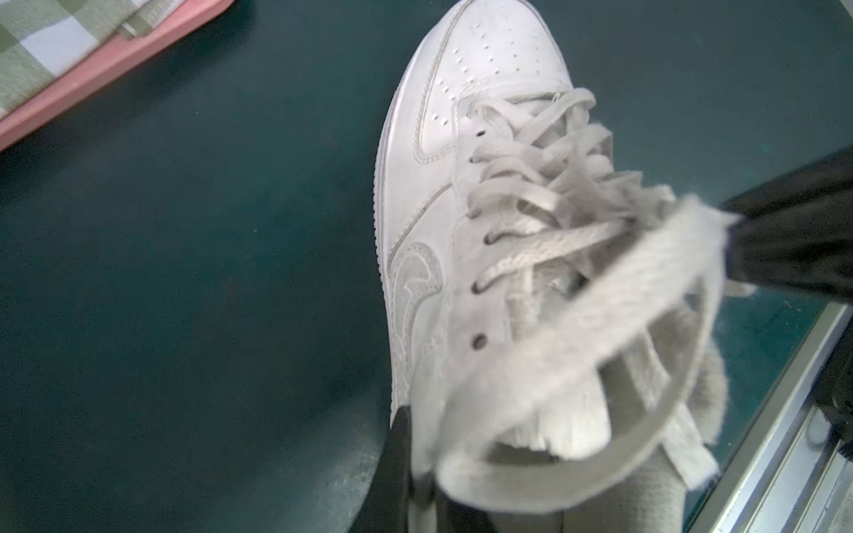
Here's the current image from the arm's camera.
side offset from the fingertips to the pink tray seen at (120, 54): left by 14 cm
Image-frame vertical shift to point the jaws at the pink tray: up
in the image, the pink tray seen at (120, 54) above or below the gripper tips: above
